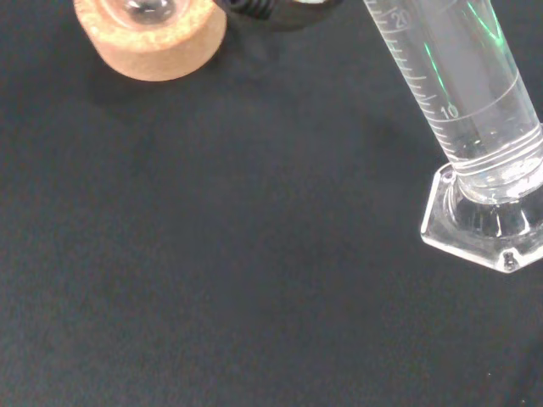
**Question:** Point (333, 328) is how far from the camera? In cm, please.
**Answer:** 25.5 cm

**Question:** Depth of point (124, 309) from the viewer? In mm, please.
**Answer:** 260 mm

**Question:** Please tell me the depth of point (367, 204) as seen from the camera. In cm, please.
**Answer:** 27.5 cm

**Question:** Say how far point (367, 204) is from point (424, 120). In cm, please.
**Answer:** 6.0 cm

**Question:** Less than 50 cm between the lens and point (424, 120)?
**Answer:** yes

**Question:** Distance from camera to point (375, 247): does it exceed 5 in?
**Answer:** yes

